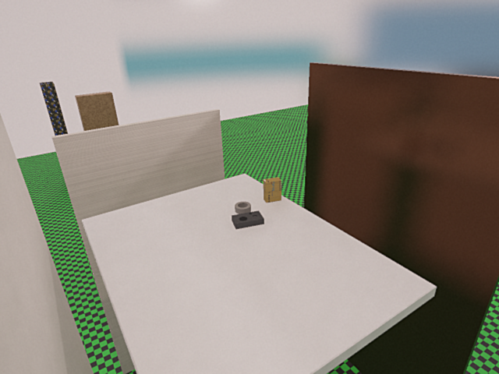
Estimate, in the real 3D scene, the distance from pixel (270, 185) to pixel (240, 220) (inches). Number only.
6.8
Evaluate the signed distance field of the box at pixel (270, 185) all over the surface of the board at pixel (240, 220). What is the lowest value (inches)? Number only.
3.3
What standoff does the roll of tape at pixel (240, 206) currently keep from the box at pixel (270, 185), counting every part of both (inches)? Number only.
2.4
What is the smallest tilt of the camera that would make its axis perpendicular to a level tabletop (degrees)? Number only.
65
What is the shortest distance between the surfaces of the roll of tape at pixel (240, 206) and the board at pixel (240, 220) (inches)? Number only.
0.9
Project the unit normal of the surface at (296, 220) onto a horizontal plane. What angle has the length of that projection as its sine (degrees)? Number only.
0
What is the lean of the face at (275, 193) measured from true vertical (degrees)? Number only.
0
